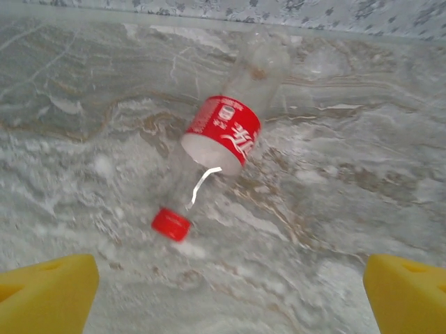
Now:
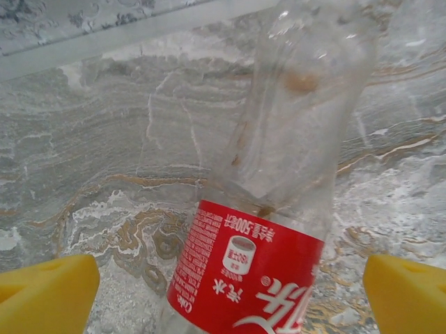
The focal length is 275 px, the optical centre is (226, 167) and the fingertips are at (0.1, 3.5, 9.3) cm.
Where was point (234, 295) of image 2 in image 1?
[223, 126]
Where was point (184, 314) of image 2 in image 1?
[198, 133]
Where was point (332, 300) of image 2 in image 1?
[257, 180]
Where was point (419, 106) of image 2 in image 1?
[313, 100]
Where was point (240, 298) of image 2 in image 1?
[225, 128]
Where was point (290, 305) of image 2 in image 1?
[244, 139]
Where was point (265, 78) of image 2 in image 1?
[241, 65]
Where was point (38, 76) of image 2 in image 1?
[108, 24]
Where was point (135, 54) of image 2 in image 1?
[170, 31]
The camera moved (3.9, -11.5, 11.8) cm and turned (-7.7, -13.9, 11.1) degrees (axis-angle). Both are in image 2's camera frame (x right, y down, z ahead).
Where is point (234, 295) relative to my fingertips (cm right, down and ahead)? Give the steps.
Match in image 1: (223, 126)
Lens distortion: small
With the camera's turn undone = (223, 126) rotated by (7.7, 13.9, -11.1) degrees = (279, 81)
Disparity in y = 81 - 295 = -214 px
Pixels from centre = 81 - 167 = -86 px
Depth = (focal length · move down - pixels from centre · move ahead) / disparity = (275 · (-11.5) - (-86) · 11.8) / (-214) = (-3162.5 - (-1014.8)) / (-214) = -2147.7 / (-214) = 10.0 cm
Right of the camera = (x - centre x) · depth / focal length = (234 - 226) · 10.0 / 275 = 0.3 cm
Down from the camera = (y - centre y) · depth / focal length = (295 - 167) · 10.0 / 275 = 4.7 cm
Offset = (right, down, depth) - fingertips = (0.3, 4.7, 10.0) - (0.1, 3.5, 9.3) = (0.2, 1.2, 0.7) cm
Would closing now pinch that exact spot? maybe
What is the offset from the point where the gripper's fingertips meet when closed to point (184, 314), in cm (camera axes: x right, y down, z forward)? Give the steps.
Match in image 1: (198, 133)
Lens distortion: small
With the camera's turn undone = (198, 133) rotated by (7.7, 13.9, -11.1) degrees = (255, 94)
Disparity in y = 94 - 314 = -220 px
Pixels from centre = 94 - 167 = -73 px
Depth = (focal length · move down - pixels from centre · move ahead) / disparity = (275 · (-11.5) - (-73) · 11.8) / (-220) = (-3162.5 - (-861.4)) / (-220) = -2301.1 / (-220) = 10.5 cm
Right of the camera = (x - centre x) · depth / focal length = (184 - 226) · 10.5 / 275 = -1.6 cm
Down from the camera = (y - centre y) · depth / focal length = (314 - 167) · 10.5 / 275 = 5.6 cm
Offset = (right, down, depth) - fingertips = (-1.6, 5.6, 10.5) - (0.1, 3.5, 9.3) = (-1.7, 2.1, 1.2) cm
Would closing now pinch that exact spot? no
